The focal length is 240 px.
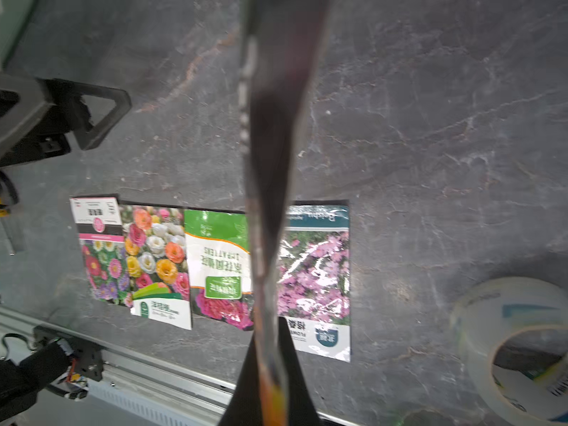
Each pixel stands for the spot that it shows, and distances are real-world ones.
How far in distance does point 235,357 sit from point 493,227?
33.5 centimetres

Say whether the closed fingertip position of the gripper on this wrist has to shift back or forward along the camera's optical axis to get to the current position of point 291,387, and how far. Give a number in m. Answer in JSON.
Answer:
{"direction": "back", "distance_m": 0.028}

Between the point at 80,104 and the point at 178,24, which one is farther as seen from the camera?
the point at 178,24

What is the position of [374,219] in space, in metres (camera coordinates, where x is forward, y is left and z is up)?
(0.255, -0.093, -0.006)

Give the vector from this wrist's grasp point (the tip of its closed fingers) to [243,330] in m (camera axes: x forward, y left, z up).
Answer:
(0.224, 0.050, -0.099)

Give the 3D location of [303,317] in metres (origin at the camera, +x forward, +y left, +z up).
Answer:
(0.295, -0.023, -0.119)

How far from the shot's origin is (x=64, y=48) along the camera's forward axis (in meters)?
0.33

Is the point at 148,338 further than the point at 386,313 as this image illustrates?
Yes

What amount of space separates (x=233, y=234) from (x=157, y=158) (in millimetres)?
147

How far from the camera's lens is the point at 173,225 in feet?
1.07

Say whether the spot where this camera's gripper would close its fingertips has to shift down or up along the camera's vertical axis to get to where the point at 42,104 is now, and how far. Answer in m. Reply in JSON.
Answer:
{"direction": "up", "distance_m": 0.114}

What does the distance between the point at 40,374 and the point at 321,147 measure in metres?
0.60

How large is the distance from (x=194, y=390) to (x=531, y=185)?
19.07 inches

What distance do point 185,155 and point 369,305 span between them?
0.28 metres

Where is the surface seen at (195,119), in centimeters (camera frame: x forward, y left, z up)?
(29.0, 11.2, 10.9)

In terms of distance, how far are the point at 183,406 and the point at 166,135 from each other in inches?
16.05

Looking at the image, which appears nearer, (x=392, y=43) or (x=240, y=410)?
(x=240, y=410)

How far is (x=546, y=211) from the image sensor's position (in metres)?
0.22

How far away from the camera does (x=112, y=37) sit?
0.991ft

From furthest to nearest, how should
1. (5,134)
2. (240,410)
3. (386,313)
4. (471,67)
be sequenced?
1. (386,313)
2. (471,67)
3. (5,134)
4. (240,410)

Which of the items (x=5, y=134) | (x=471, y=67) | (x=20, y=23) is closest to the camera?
(x=5, y=134)

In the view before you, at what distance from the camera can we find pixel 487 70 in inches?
8.20

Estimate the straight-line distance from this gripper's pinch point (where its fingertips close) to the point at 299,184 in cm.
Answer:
19.2

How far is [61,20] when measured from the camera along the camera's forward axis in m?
0.32

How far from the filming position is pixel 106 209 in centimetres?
36.0

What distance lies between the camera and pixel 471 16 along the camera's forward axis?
0.20 metres

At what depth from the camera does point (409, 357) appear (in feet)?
0.89
